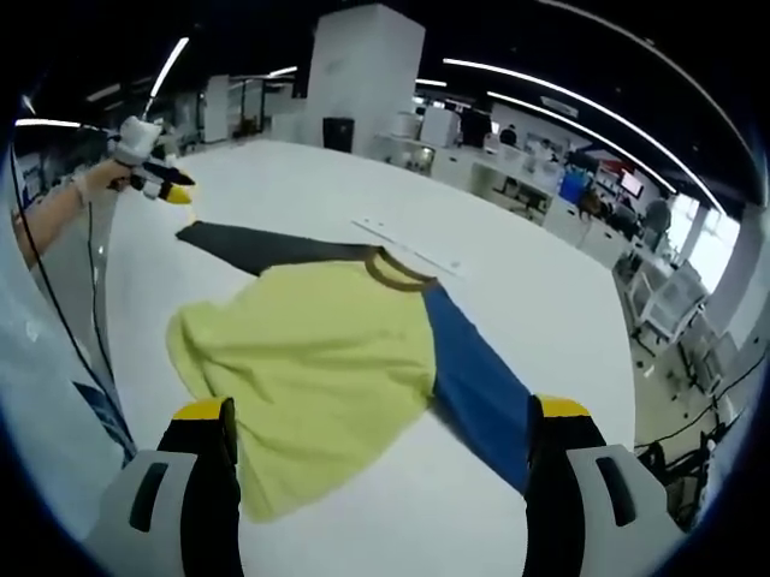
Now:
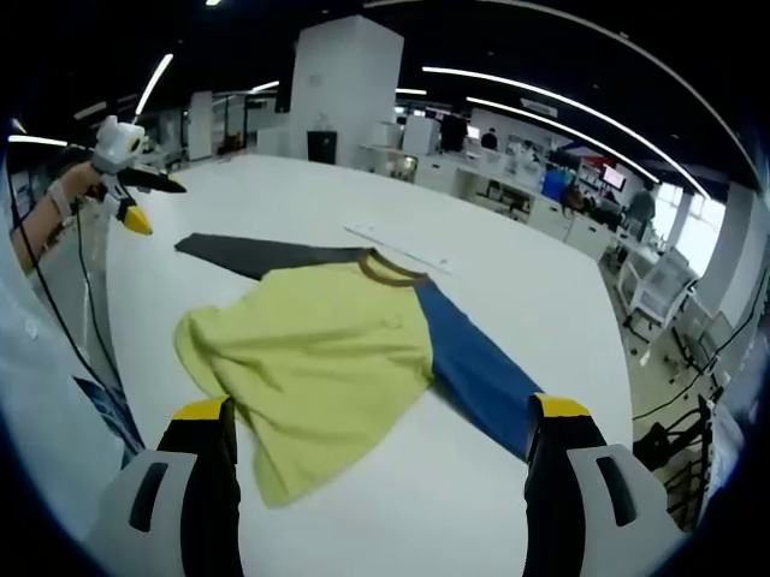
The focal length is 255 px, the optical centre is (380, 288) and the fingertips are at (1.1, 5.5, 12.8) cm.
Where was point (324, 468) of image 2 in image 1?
[311, 487]
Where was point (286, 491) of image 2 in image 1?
[271, 508]
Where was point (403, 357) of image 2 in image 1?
[404, 372]
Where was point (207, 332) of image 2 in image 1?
[199, 333]
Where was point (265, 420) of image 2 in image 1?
[251, 434]
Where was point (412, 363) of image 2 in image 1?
[412, 380]
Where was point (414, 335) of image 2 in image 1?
[417, 348]
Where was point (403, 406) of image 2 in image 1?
[400, 428]
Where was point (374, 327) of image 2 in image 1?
[376, 337]
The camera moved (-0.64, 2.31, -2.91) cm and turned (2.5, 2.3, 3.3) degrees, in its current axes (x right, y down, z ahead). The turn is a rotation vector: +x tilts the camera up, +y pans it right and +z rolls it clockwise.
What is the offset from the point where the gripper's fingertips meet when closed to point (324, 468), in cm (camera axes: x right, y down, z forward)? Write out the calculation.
Match in image 1: (311, 487)
Lens distortion: too large to triangulate
Depth ~ 19.3 cm
Right of the camera ~ -5.3 cm
Down from the camera ~ 17.0 cm
From the fingertips = (right, down, depth) - fingertips = (-5.3, 17.0, 19.3) - (1.1, 5.5, 12.8) = (-6.4, 11.5, 6.5) cm
If I closed now, would that point be between the fingertips? no
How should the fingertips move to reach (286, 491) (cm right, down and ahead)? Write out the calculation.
Match in image 1: (271, 508)
Lens distortion: too large to triangulate
Depth ~ 16.6 cm
Right of the camera ~ -8.6 cm
Down from the camera ~ 18.6 cm
From the fingertips = (right, down, depth) - fingertips = (-8.6, 18.6, 16.6) - (1.1, 5.5, 12.8) = (-9.7, 13.1, 3.8) cm
If I closed now, would that point be between the fingertips? no
